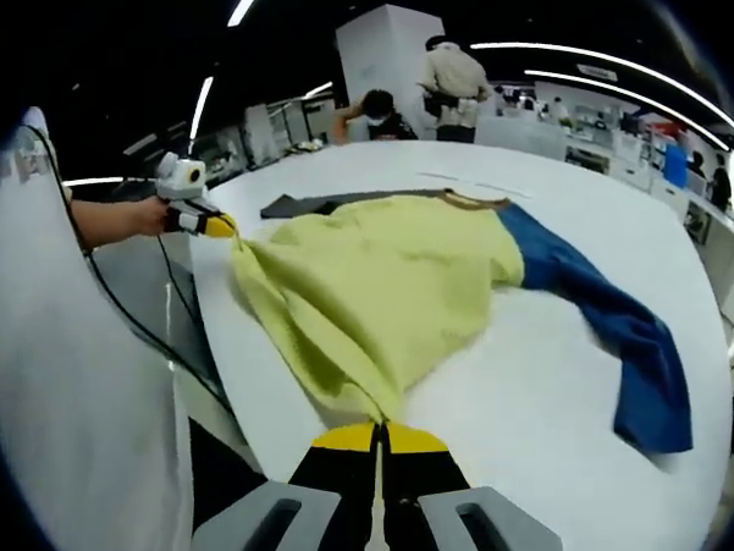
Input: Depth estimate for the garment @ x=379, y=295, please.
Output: Around 21.1 cm.
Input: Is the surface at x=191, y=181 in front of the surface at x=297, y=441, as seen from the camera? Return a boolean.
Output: False
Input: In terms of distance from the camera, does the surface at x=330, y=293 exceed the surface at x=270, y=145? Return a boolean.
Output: False
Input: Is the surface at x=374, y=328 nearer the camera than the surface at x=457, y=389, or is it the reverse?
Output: The surface at x=457, y=389.
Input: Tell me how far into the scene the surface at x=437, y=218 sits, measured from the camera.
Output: Around 35.7 cm.
